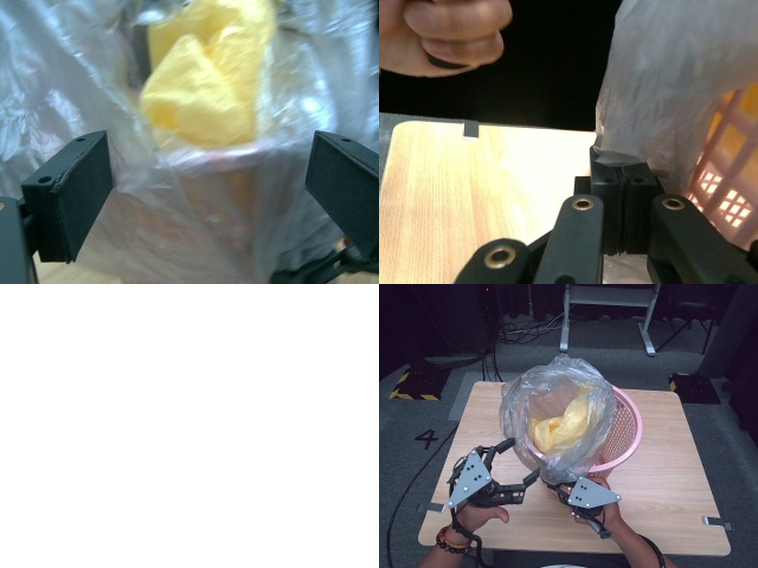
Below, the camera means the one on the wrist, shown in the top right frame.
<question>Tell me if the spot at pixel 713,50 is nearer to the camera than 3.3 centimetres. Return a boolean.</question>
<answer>False</answer>
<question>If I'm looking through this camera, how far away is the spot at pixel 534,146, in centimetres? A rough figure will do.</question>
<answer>43 centimetres.</answer>
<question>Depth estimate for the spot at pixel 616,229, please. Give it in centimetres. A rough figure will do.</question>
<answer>8 centimetres.</answer>
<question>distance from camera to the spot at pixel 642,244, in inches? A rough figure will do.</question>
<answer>3 inches.</answer>
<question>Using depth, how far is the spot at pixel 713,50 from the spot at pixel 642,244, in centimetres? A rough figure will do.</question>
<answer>7 centimetres.</answer>
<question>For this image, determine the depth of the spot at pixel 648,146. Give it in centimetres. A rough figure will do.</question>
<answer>9 centimetres.</answer>
